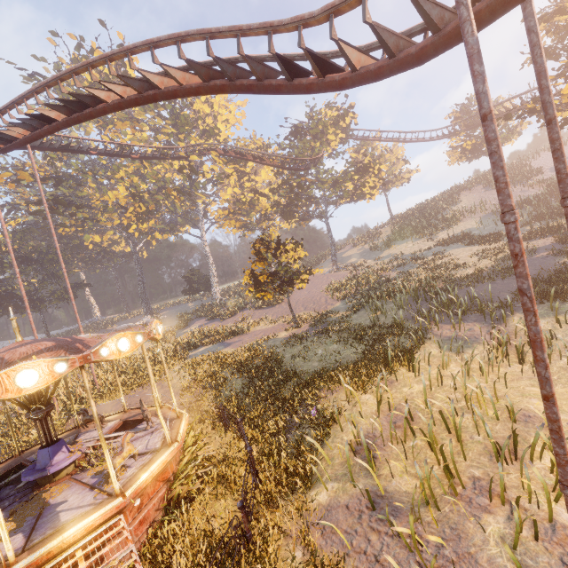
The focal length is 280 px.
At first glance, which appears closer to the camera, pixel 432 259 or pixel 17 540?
pixel 17 540

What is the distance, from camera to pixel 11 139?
1459 cm

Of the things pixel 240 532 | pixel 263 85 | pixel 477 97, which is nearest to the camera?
pixel 477 97

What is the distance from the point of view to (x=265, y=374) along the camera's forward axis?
48.6ft

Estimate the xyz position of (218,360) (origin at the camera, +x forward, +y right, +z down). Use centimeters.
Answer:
(1753, -403, 474)

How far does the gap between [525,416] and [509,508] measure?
2841 mm

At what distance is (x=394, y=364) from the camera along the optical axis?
11.9m

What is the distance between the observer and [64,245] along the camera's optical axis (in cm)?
5272

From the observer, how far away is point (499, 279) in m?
16.7

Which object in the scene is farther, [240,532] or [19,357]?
[19,357]

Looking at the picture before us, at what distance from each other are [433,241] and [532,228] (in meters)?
9.24

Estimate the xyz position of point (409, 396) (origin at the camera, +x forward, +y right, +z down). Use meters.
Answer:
(9.60, 4.25, 3.80)

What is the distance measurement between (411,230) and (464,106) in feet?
61.7

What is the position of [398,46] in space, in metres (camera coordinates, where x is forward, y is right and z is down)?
(5.58, 2.26, -4.66)

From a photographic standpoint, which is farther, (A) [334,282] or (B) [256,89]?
(A) [334,282]

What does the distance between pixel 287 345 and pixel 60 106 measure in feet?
50.6

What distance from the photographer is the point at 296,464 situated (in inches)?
320

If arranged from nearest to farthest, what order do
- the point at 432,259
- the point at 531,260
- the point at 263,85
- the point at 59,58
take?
1. the point at 263,85
2. the point at 531,260
3. the point at 432,259
4. the point at 59,58

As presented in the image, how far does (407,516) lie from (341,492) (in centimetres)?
162

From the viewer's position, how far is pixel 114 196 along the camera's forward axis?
37.5m

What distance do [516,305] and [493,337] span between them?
3113mm

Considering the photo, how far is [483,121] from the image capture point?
3887 millimetres

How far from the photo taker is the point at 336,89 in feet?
21.9
